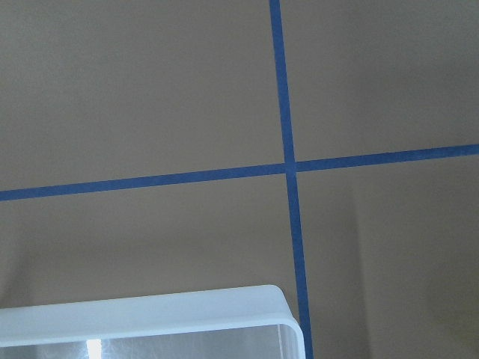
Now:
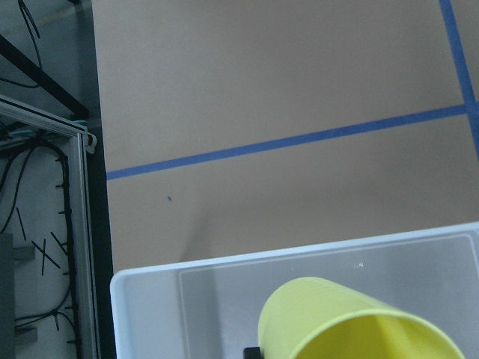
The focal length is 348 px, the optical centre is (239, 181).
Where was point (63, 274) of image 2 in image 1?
out of view
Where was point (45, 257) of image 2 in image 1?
out of view
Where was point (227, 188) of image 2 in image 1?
[48, 230]
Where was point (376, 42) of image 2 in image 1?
[210, 86]
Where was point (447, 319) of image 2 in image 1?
out of view
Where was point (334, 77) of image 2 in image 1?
[164, 119]
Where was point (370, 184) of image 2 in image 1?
[192, 236]
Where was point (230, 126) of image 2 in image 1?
[54, 161]
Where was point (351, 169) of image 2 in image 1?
[175, 219]
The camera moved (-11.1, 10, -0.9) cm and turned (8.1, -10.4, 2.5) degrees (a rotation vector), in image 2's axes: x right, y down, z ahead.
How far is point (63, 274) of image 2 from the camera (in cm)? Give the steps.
Same point in image 1: out of view, so can't triangulate
Estimated depth ≈ 126.6 cm
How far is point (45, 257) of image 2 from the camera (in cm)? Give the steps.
Same point in image 1: out of view, so can't triangulate
Estimated depth ≈ 129.4 cm
